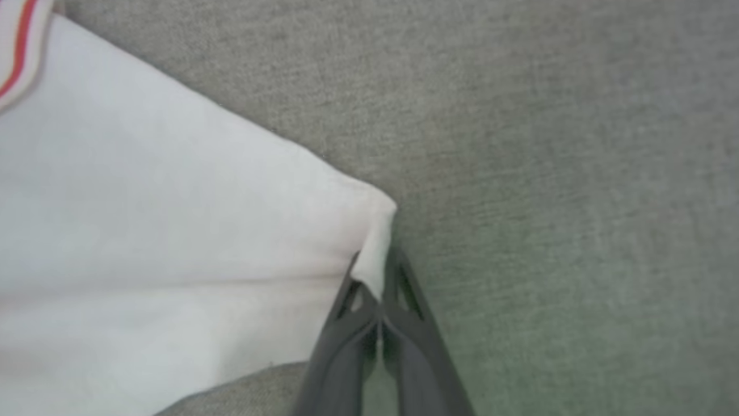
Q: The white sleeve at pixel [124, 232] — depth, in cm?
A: Somewhere near 10.3 cm.
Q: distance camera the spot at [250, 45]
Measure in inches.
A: It's about 4.2 in away.
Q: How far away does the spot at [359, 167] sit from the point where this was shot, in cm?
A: I'd say 10.2 cm.
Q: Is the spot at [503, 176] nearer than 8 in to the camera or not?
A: yes
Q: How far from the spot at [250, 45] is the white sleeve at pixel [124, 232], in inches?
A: It's about 2.3 in.
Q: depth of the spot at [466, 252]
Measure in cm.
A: About 9.8 cm from the camera.
